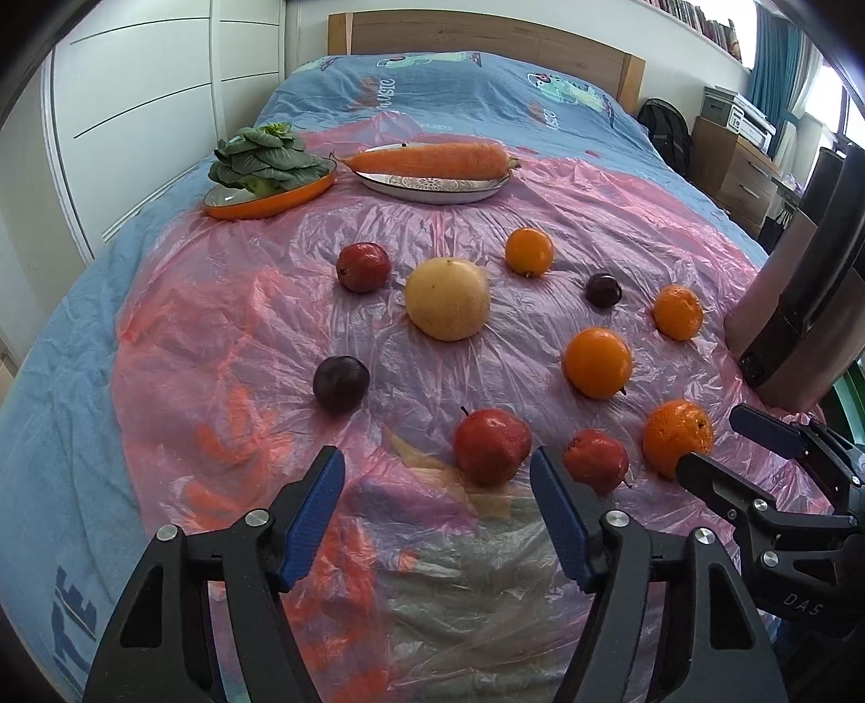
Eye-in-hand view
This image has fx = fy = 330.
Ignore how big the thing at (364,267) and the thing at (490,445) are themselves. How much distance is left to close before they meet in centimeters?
11.0
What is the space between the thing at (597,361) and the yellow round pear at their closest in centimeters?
4.8
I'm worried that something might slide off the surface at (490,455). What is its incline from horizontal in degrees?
39
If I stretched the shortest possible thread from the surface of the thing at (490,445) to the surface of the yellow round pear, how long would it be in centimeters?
5.5
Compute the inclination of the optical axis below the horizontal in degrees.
49
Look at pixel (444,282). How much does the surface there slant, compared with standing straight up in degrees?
59
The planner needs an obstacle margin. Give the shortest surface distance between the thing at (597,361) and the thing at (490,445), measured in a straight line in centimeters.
5.1
